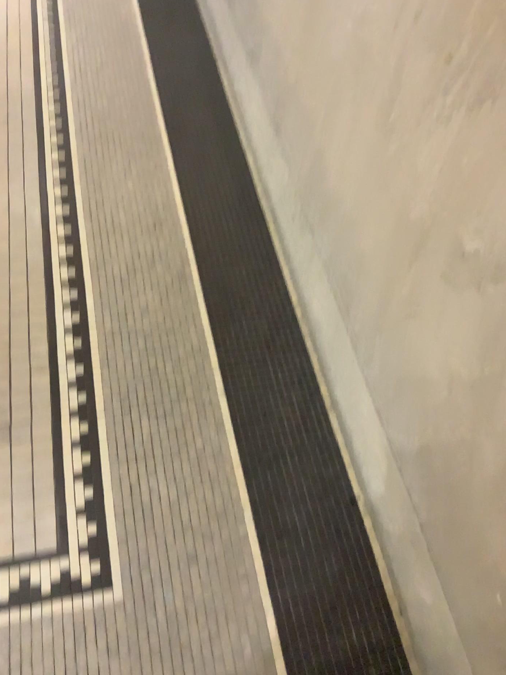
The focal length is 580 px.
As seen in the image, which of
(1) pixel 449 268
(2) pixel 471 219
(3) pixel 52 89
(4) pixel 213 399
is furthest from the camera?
(3) pixel 52 89

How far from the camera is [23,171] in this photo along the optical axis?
182cm

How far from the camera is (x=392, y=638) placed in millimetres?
1252

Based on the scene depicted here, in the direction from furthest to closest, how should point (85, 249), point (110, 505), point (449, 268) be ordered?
point (85, 249) > point (110, 505) > point (449, 268)

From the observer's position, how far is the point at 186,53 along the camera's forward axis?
2.33 m

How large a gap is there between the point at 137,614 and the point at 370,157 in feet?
3.46

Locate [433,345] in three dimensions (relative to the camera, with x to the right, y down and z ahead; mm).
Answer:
(322, 14, 1028)

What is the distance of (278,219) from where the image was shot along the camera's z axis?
181cm

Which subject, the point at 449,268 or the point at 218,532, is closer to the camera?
the point at 449,268

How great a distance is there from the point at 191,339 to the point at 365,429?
537 mm

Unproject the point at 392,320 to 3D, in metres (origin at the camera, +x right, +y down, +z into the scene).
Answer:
(0.28, -0.03, 1.17)

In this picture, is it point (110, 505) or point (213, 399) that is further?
point (213, 399)

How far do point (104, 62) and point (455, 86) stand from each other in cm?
170

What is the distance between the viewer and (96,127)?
78.5 inches

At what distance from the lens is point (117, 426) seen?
1.40 meters

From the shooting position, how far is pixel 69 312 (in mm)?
1554

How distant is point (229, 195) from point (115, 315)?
617 millimetres

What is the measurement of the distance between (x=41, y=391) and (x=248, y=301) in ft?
2.05

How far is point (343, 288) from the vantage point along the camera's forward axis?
1381mm

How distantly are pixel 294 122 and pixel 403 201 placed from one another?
23.9 inches

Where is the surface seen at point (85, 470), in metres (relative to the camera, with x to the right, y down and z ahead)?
(-0.39, 0.31, 1.33)

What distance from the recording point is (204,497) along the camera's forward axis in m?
1.34

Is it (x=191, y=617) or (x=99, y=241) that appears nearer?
(x=191, y=617)
